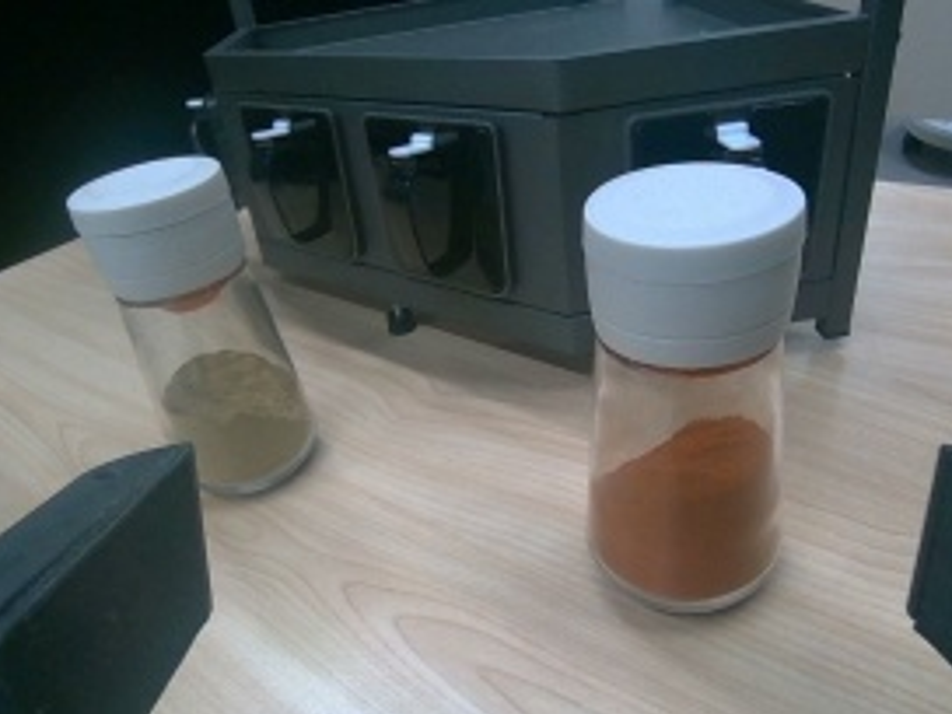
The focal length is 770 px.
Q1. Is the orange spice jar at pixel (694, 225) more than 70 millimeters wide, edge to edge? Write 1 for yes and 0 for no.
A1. 0

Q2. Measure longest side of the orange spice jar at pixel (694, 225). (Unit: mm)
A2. 142 millimeters

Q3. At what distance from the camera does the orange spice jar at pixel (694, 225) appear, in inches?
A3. 8 inches

